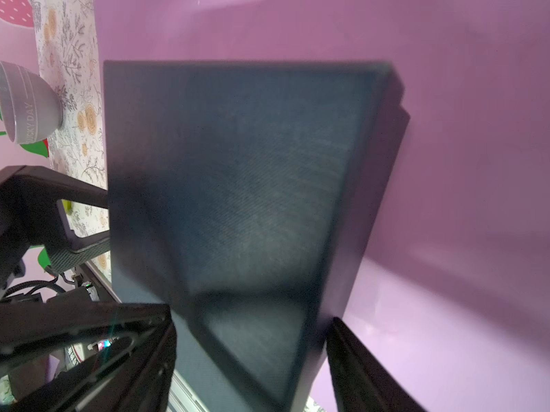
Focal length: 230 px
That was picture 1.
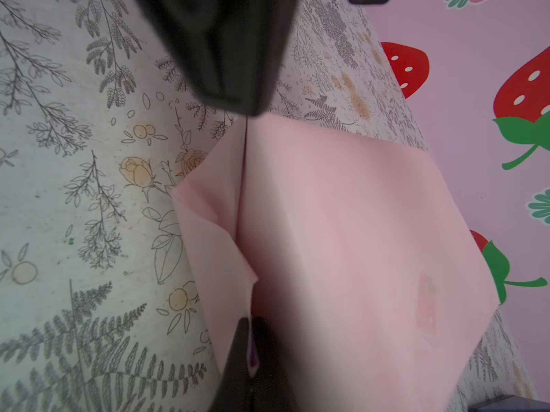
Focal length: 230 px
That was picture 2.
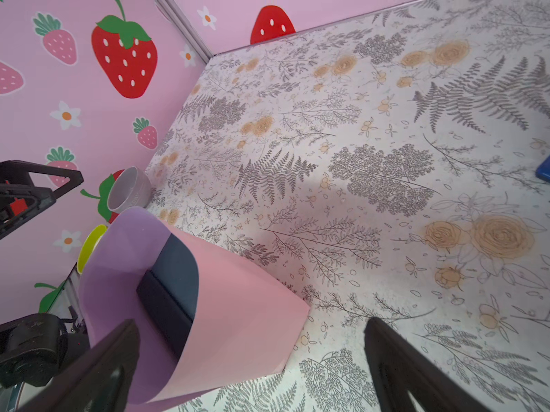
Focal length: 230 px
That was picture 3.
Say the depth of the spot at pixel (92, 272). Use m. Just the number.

0.200

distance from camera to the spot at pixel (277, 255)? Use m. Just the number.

0.330

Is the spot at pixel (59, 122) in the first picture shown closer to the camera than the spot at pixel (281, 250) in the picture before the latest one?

No.

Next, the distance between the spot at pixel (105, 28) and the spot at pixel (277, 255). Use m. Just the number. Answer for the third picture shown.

0.701

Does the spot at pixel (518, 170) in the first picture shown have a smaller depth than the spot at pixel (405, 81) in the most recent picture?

Yes.

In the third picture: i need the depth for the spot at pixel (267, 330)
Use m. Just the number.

0.200

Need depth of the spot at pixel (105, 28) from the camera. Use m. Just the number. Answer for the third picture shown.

0.547

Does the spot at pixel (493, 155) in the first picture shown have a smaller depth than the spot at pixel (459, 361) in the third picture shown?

Yes.

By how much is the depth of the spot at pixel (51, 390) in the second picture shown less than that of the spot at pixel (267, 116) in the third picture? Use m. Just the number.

0.382

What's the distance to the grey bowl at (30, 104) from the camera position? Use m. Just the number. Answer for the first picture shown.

0.306

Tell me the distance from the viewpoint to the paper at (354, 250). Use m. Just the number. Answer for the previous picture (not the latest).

0.091

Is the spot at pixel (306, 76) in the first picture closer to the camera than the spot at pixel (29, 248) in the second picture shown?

Yes.

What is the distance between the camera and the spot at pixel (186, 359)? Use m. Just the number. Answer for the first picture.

0.098

